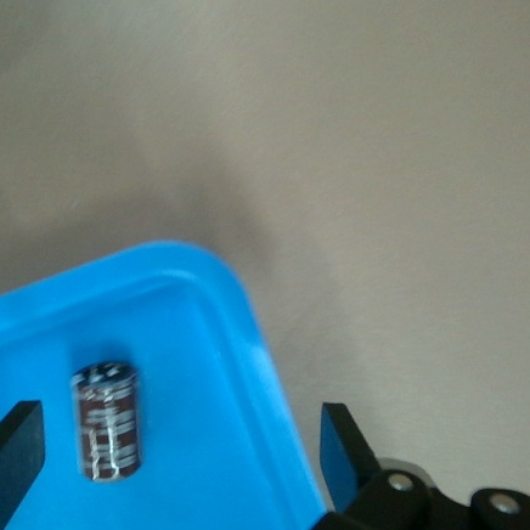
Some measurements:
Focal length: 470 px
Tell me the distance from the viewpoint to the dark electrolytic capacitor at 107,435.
20.5 cm
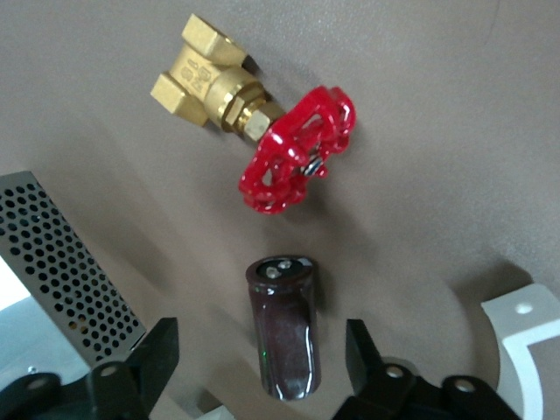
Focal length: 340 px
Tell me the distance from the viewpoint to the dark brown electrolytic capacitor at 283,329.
14.3 cm
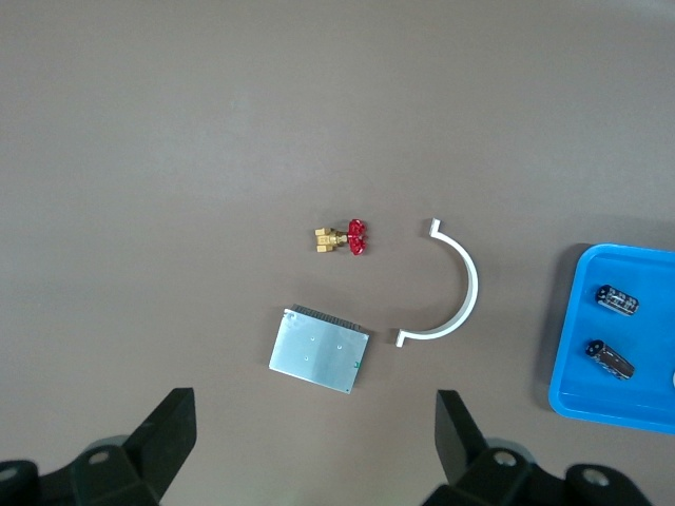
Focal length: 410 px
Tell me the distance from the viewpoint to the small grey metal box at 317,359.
60.9 cm
